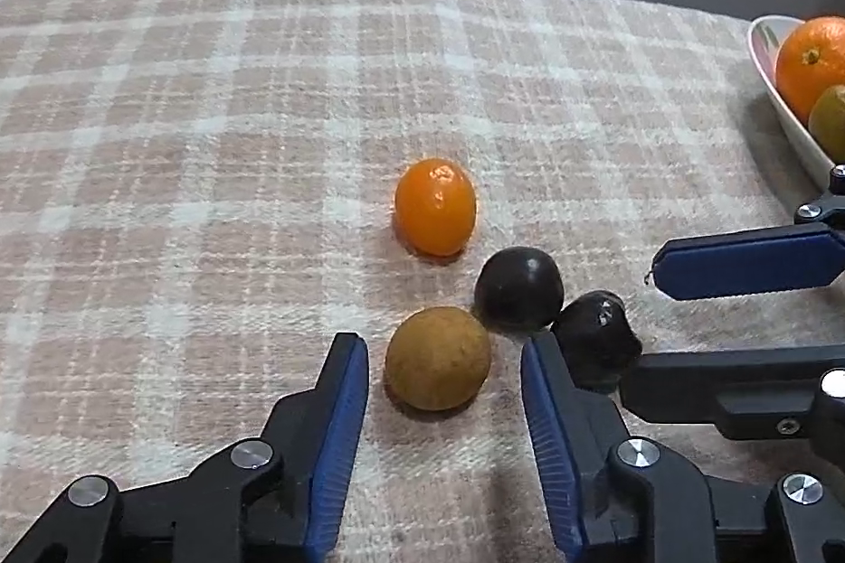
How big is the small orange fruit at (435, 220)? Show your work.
Real size: about 2.9 cm
Endpoints: (435, 158), (435, 256)
Size in the image = 256 - 158 = 98 px
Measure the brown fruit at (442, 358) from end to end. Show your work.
Real size: about 2.5 cm
Endpoints: (385, 358), (490, 358)
Size in the image = 490 - 385 = 105 px
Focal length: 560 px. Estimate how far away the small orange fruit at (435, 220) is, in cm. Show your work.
Distance = focal length * real size / size in the image = 560 * 2.9 / 98 = 16.6 cm
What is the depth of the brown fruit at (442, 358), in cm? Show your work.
Distance = focal length * real size / size in the image = 560 * 2.5 / 105 = 13.3 cm
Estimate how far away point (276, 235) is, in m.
0.160
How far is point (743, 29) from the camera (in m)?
0.324
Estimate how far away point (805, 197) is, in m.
0.219
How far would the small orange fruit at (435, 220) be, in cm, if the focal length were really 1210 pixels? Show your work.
Distance = focal length * real size / size in the image = 1210 * 2.9 / 98 = 35.8 cm
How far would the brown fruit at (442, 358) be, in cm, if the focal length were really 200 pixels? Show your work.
Distance = focal length * real size / size in the image = 200 * 2.5 / 105 = 4.8 cm
